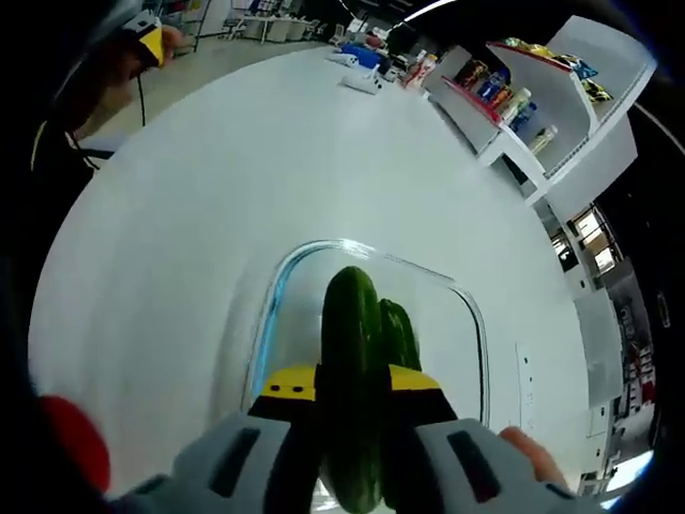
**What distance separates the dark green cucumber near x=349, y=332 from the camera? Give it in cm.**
10.2

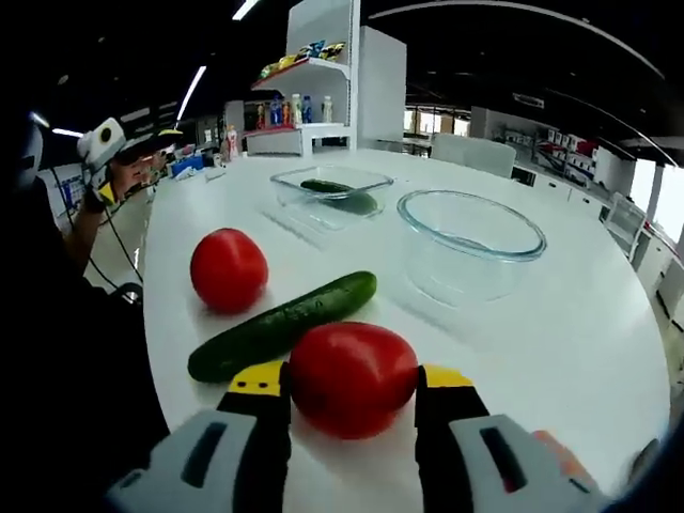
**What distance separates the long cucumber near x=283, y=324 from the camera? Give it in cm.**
13.8

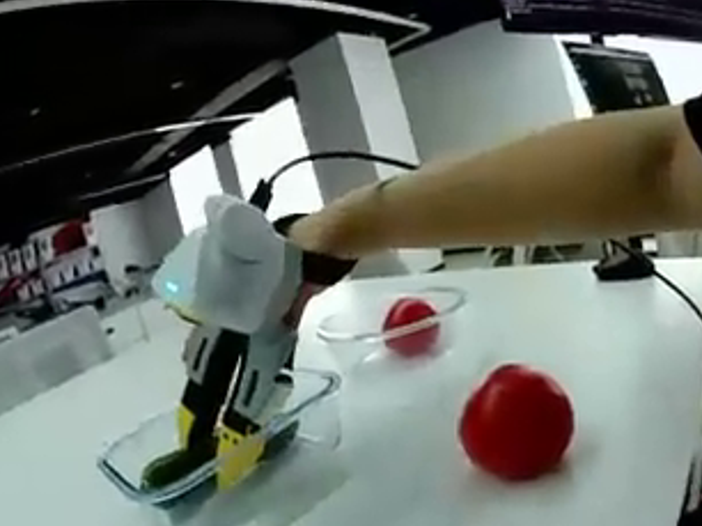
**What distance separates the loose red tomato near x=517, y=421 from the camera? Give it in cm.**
26.4

